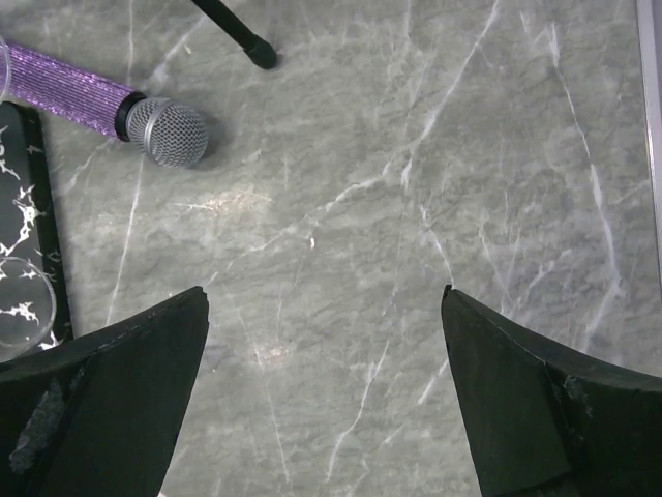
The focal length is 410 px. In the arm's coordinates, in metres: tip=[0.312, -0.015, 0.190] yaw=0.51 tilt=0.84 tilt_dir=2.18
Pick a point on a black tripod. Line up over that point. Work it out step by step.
Black tripod: pixel (261, 52)
Going straight down, the gripper lands at: (359, 260)
Offset right in the picture ≈ -0.072 m
Offset up in the picture ≈ 0.158 m
Picture right, in the arm's axes = (cos(yaw), sin(yaw)) = (cos(0.51), sin(0.51)) = (0.873, 0.488)
Picture up, in the arm's axes = (-sin(yaw), cos(yaw)) = (-0.488, 0.873)
Move = offset right · picture right + offset up · picture up = -0.072 · (0.873, 0.488) + 0.158 · (-0.488, 0.873) = (-0.140, 0.103) m
Goal = tip + move = (0.312, -0.015) + (-0.140, 0.103) = (0.172, 0.088) m
Length of the move = √((-0.140)² + 0.103²) = 0.174 m
Lined up to begin with (within 0.02 m)? 0.174 ≥ 0.02, so no
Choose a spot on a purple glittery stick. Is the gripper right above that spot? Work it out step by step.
Purple glittery stick: pixel (84, 97)
Going straight down, the gripper lands at: (359, 260)
Offset right in the picture ≈ -0.201 m
Offset up in the picture ≈ 0.123 m
Picture right, in the arm's axes = (cos(yaw), sin(yaw)) = (cos(0.51), sin(0.51)) = (0.873, 0.488)
Picture up, in the arm's axes = (-sin(yaw), cos(yaw)) = (-0.488, 0.873)
Move = offset right · picture right + offset up · picture up = -0.201 · (0.873, 0.488) + 0.123 · (-0.488, 0.873) = (-0.235, 0.009) m
Goal = tip + move = (0.312, -0.015) + (-0.235, 0.009) = (0.077, -0.006) m
Length of the move = √((-0.235)² + 0.009²) = 0.235 m
Lined up (within 0.02 m)? 0.235 ≥ 0.02, so no
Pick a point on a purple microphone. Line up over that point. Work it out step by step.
Purple microphone: pixel (167, 128)
Going straight down, the gripper lands at: (359, 260)
Offset right in the picture ≈ -0.132 m
Offset up in the picture ≈ 0.096 m
Picture right, in the arm's axes = (cos(yaw), sin(yaw)) = (cos(0.51), sin(0.51)) = (0.873, 0.488)
Picture up, in the arm's axes = (-sin(yaw), cos(yaw)) = (-0.488, 0.873)
Move = offset right · picture right + offset up · picture up = -0.132 · (0.873, 0.488) + 0.096 · (-0.488, 0.873) = (-0.162, 0.019) m
Goal = tip + move = (0.312, -0.015) + (-0.162, 0.019) = (0.150, 0.004) m
Length of the move = √((-0.162)² + 0.019²) = 0.163 m
Lined up to begin with (within 0.02 m)? 0.163 ≥ 0.02, so no
